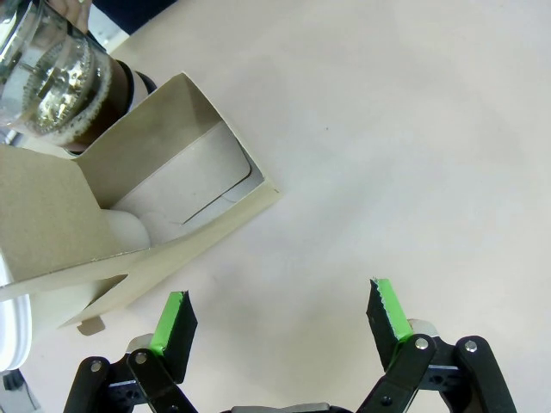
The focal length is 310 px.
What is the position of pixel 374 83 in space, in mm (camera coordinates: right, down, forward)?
(84, -108, 240)

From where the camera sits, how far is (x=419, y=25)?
0.775ft

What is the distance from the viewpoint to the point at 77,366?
264mm

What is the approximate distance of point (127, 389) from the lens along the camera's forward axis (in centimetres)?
8.4

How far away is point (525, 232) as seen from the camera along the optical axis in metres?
0.210

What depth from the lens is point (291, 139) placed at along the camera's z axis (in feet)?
0.809

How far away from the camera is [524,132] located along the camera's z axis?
215 millimetres

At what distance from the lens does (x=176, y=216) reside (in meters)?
0.256

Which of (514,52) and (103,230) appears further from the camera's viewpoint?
(514,52)

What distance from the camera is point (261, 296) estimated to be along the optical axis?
0.242m

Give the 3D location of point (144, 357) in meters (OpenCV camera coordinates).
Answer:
(-0.043, 0.048, 0.089)

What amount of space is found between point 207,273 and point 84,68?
0.609ft

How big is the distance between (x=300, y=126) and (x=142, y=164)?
0.439ft

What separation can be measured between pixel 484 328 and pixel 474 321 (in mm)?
13

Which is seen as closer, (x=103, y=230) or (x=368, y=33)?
(x=103, y=230)

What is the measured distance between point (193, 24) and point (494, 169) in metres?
0.315

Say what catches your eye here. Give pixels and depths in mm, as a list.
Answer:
- carrier (173, 202): 257 mm
- dark drink (104, 103): 200 mm

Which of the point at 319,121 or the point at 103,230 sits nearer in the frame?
the point at 103,230
